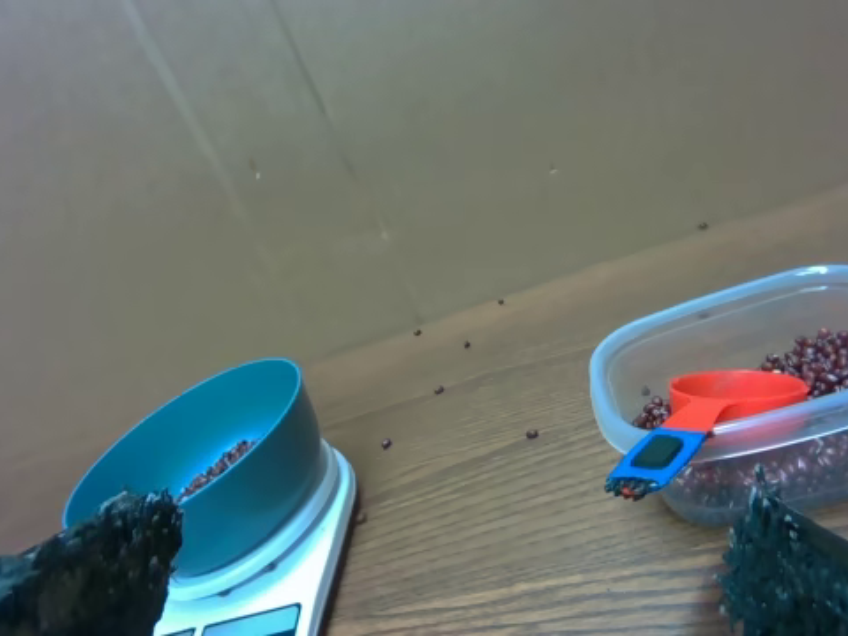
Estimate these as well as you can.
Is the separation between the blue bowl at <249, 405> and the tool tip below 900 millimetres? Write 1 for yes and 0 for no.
1
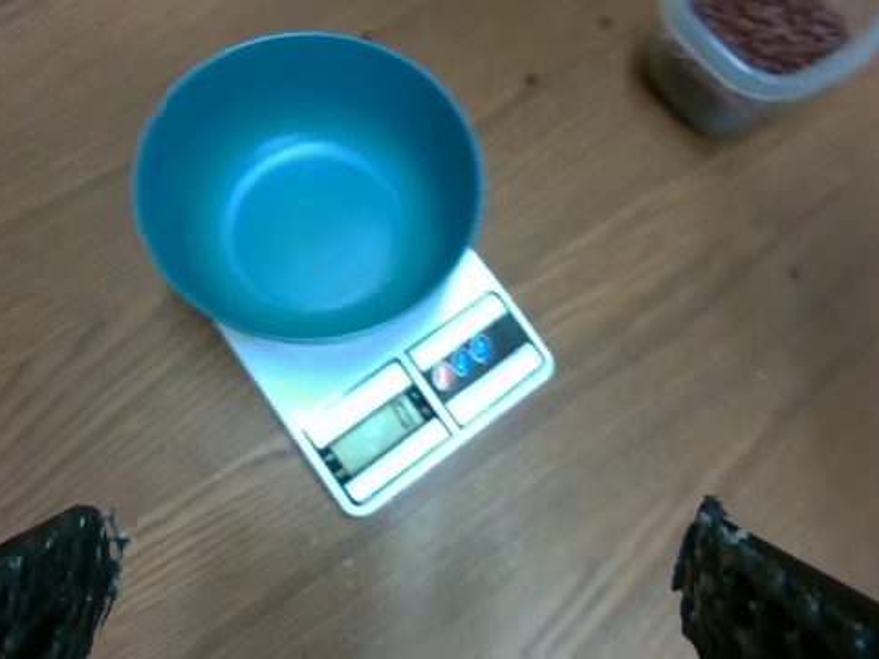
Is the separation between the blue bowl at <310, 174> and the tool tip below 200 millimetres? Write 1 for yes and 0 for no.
0
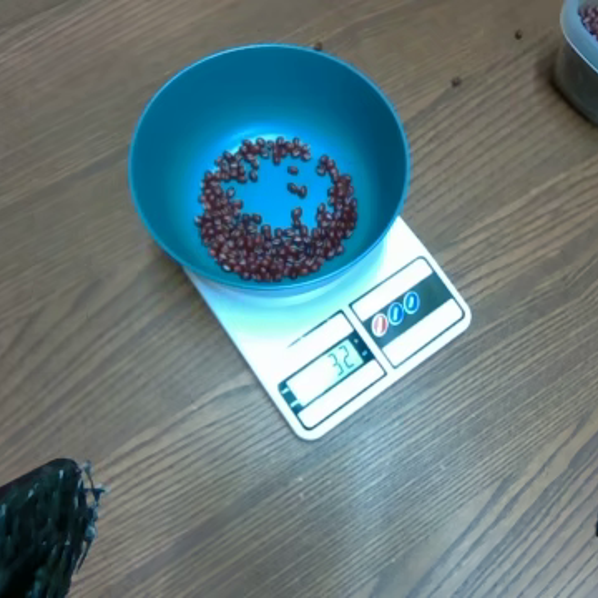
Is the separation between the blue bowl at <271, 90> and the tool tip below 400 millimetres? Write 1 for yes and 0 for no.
1
